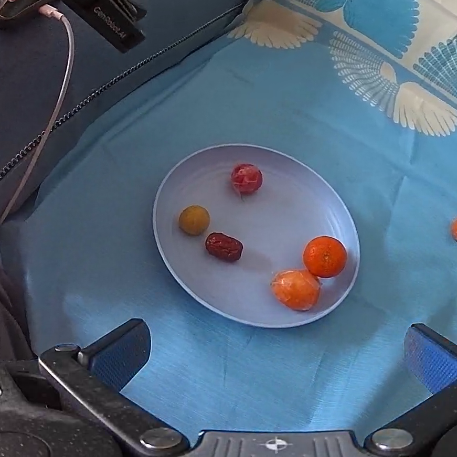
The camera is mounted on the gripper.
### If y grows downward from the top of the photo, does the red fruit at <246, 178> have a bigger y than the dark date?
No.

### Which one could be packed into the other's tight-fitting case, the pale blue plate at <182, 175> or the red fruit at <246, 178>?
The red fruit.

### If the ratio of the length of the red fruit at <246, 178> to the length of the pale blue plate at <182, 175> were reported as greater than 1, would that be an error?
Yes.

